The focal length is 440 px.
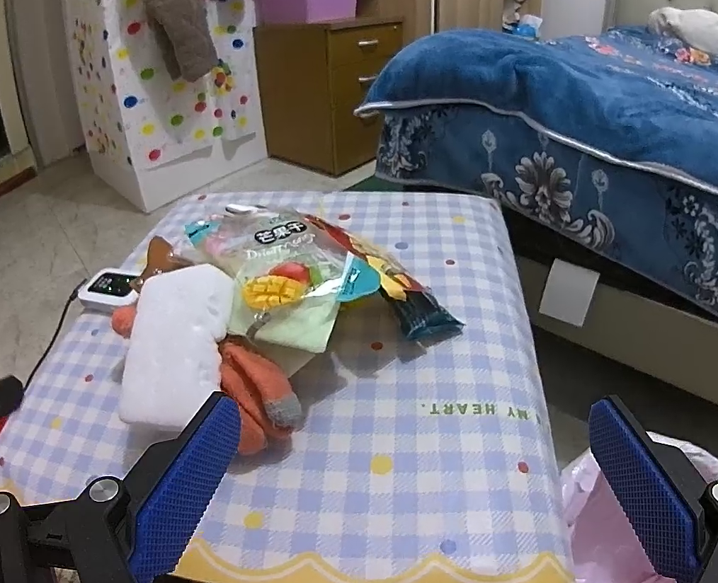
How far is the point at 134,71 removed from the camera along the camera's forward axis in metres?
1.255

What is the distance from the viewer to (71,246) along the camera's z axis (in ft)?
4.708

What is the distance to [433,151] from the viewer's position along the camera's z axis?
0.693 meters

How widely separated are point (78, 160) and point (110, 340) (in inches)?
103.85

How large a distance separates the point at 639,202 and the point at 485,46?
1.047 feet

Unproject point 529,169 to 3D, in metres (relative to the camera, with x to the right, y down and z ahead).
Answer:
(0.246, -0.179, 0.587)

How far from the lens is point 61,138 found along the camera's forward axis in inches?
94.66

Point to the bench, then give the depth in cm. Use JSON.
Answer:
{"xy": [408, 477], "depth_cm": 26.3}

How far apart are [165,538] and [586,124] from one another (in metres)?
0.589

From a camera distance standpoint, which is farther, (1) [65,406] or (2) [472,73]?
(2) [472,73]

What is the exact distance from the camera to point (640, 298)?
1.893 ft

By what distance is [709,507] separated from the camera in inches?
2.12

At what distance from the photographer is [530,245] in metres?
0.673

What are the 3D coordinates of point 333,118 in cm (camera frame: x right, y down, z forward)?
(-10.5, -62.6, 150.4)

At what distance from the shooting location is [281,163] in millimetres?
1801

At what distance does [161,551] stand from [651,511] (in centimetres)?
9.8

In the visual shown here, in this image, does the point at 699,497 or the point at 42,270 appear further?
the point at 42,270

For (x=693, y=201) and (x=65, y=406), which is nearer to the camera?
(x=65, y=406)
